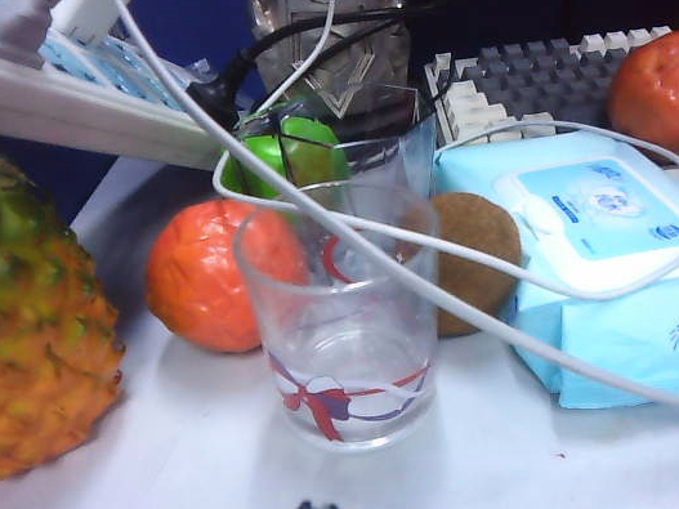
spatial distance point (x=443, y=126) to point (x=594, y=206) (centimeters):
15
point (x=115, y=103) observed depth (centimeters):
30
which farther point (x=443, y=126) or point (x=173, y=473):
point (x=443, y=126)
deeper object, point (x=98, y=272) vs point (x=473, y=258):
point (x=98, y=272)
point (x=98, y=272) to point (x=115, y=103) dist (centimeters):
13
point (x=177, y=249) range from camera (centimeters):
27
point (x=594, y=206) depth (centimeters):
30
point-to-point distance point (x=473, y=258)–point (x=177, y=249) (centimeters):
13
